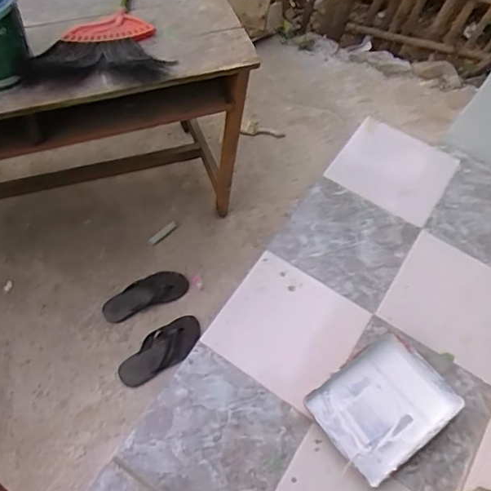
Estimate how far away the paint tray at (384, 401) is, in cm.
135.4
